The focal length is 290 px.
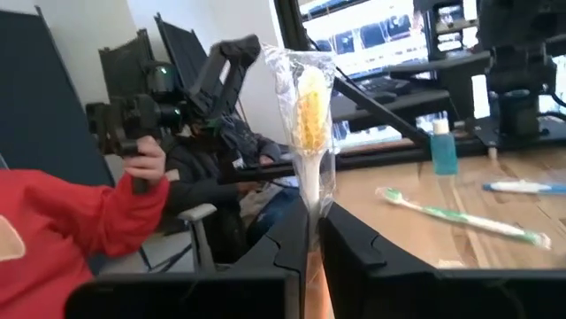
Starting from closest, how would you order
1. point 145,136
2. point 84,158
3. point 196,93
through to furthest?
point 145,136 → point 196,93 → point 84,158

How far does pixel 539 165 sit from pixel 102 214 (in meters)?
0.783

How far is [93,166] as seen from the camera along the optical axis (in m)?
1.641

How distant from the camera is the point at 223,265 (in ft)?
3.850

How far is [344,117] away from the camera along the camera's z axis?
85.0cm

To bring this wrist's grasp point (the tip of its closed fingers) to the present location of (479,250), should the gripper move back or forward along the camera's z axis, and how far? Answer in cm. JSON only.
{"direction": "forward", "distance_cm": 17.9}

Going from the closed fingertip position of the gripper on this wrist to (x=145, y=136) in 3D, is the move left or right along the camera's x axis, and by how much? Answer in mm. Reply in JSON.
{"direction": "left", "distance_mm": 261}

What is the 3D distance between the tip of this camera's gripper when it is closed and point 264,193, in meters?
1.148

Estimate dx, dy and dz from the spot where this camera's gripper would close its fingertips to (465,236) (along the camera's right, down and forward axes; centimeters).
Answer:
(18.7, 6.8, 20.5)

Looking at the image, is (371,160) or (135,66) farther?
(135,66)

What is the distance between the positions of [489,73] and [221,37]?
10.550 feet

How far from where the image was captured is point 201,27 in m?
3.002

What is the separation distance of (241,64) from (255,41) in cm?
6.8

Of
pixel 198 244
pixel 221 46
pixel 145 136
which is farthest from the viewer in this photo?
pixel 198 244

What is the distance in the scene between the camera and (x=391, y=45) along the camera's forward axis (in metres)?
3.110

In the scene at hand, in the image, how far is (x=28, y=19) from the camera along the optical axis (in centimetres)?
143.5

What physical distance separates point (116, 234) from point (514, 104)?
2.572 feet

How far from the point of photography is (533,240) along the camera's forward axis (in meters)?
0.279

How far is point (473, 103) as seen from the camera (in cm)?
80.9

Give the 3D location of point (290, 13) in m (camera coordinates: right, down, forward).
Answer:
(0.005, -0.274, 0.539)

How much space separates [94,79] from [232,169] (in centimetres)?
244.4

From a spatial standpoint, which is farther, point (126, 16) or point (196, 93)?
point (126, 16)

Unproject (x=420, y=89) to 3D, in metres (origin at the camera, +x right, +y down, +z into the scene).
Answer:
(0.413, -0.212, 0.881)

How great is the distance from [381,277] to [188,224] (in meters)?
1.248

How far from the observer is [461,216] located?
1.128 feet

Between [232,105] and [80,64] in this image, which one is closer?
[232,105]

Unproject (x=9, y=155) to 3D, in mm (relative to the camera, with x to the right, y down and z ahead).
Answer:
(-1279, -12, 1290)
